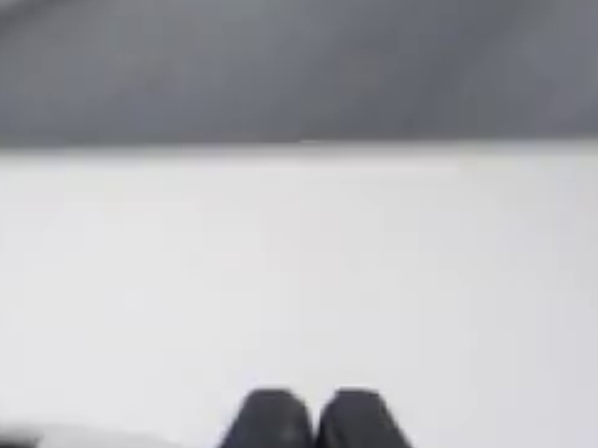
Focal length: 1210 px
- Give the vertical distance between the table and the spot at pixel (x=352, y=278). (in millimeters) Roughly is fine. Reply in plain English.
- Measured up from the table, the spot at pixel (x=352, y=278) is at 0 millimetres.
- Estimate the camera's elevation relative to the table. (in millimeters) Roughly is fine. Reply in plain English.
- The camera is 385 millimetres above the table.
